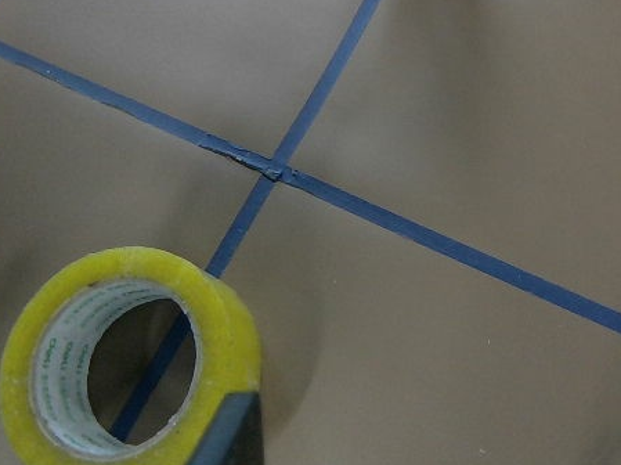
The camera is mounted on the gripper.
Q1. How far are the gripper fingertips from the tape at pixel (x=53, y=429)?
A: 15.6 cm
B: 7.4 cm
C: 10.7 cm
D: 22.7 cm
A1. D

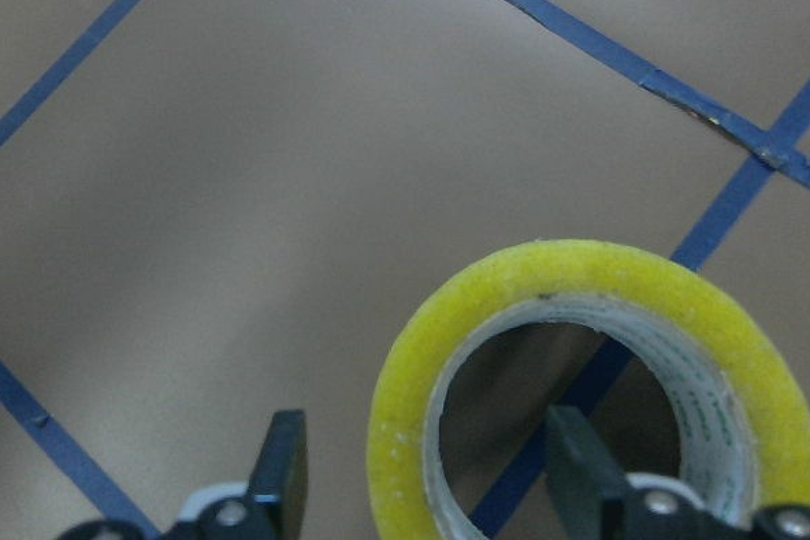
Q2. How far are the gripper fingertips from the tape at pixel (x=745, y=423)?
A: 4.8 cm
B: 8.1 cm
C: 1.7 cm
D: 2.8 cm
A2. B

